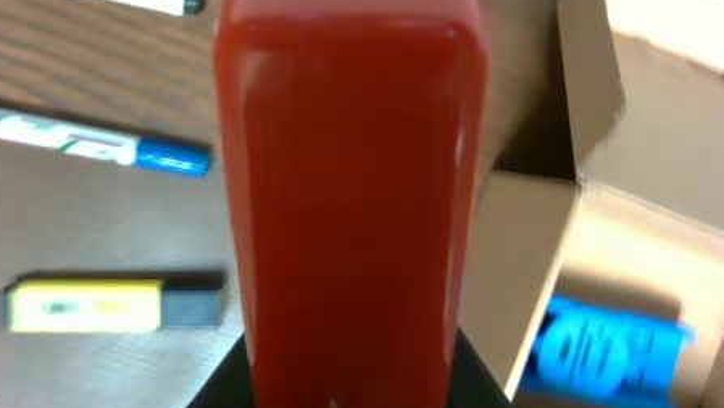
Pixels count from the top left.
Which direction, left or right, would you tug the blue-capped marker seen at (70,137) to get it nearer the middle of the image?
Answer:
right
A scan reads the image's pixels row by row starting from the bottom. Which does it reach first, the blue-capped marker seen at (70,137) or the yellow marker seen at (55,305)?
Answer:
the yellow marker
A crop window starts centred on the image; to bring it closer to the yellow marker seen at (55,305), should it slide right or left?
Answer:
left
